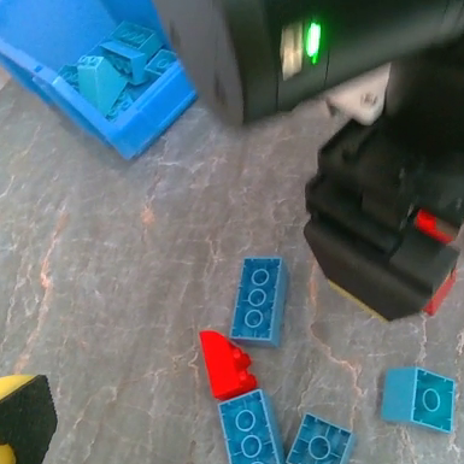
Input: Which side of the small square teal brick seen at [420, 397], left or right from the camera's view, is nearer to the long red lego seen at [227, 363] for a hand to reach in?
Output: left
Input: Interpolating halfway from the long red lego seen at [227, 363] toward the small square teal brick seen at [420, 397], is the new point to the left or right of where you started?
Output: right
